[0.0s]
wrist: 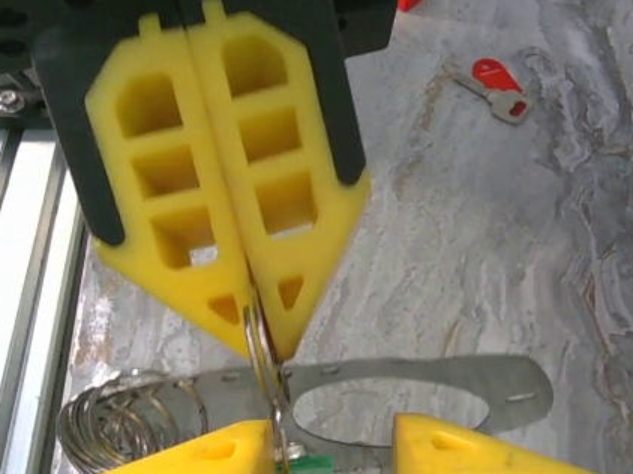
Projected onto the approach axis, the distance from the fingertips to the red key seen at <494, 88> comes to 30.1 cm.
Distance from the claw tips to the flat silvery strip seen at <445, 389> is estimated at 19.3 cm.
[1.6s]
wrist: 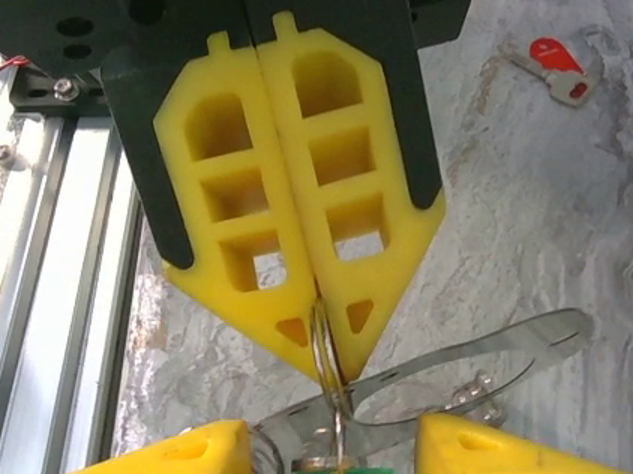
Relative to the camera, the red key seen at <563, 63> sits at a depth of 35.7 cm.
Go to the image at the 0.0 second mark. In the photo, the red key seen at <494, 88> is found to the right of the gripper.
